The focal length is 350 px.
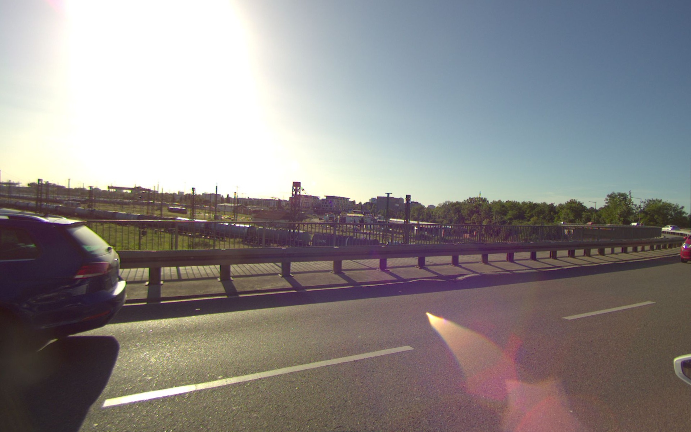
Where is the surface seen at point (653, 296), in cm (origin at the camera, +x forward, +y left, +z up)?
(700, -604, -148)

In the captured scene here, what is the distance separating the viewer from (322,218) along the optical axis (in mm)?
11430

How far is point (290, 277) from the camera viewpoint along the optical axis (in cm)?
783

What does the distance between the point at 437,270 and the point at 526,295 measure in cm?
270

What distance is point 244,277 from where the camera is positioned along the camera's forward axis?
7.53 metres

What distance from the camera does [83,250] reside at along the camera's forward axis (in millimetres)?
3571

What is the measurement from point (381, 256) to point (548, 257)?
7.04 m

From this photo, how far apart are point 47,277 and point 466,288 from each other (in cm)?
683

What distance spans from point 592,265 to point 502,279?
490 cm

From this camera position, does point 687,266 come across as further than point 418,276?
Yes

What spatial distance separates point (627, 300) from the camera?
6.65 metres

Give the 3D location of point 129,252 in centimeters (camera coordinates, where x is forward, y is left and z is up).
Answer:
(383, 237, -35)

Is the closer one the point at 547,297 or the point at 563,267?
the point at 547,297

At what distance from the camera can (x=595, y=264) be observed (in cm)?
1211

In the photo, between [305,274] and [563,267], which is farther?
[563,267]

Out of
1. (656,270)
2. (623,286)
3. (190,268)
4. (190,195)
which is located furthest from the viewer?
(190,195)

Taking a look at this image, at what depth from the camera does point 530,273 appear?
32.2 ft

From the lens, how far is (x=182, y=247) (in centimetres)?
414

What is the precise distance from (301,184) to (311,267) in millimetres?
13888

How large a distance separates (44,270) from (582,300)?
7861 millimetres

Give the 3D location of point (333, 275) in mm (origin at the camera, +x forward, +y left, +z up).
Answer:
(8146, 337, -1259)

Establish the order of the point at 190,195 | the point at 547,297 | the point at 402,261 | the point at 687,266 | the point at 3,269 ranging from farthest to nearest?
the point at 190,195 → the point at 687,266 → the point at 402,261 → the point at 547,297 → the point at 3,269

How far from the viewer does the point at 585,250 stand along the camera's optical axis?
1483 centimetres
